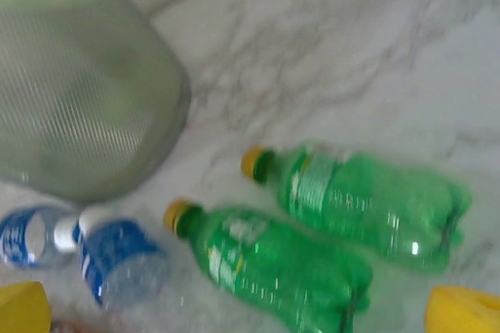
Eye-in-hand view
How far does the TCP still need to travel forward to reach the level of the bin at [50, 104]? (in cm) about 20.4 cm
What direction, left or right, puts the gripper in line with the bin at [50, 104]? left
